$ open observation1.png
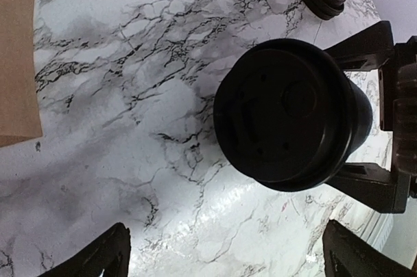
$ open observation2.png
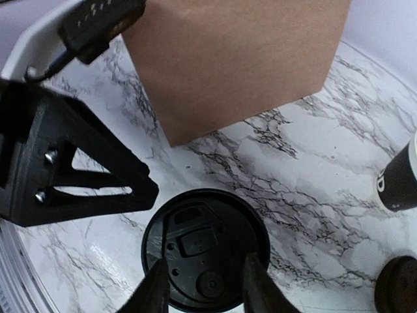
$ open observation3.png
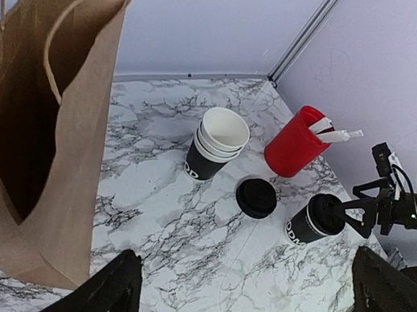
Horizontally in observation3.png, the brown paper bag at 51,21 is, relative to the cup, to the left.
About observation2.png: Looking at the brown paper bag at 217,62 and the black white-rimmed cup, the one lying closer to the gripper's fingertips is the brown paper bag.
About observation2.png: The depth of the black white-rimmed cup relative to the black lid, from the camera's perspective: farther.
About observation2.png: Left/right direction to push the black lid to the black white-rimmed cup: right.
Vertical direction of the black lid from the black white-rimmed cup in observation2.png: down
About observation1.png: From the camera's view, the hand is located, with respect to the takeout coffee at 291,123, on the left.
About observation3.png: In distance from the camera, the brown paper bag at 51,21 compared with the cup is closer.
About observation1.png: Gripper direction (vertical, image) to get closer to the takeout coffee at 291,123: up.
